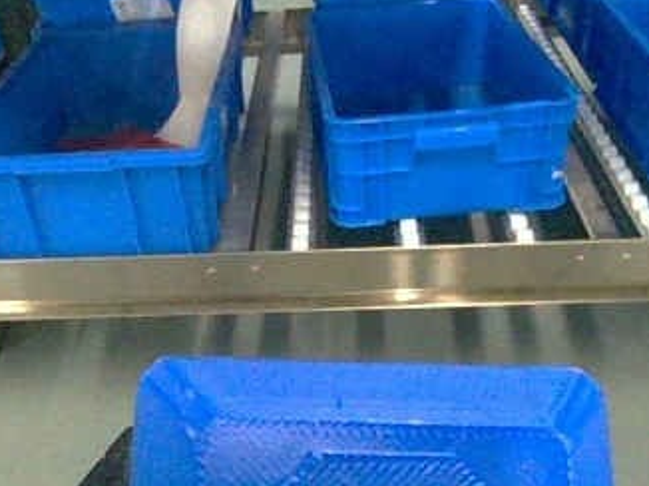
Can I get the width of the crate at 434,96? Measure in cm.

About 32.9 cm

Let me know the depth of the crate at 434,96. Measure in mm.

About 1407 mm

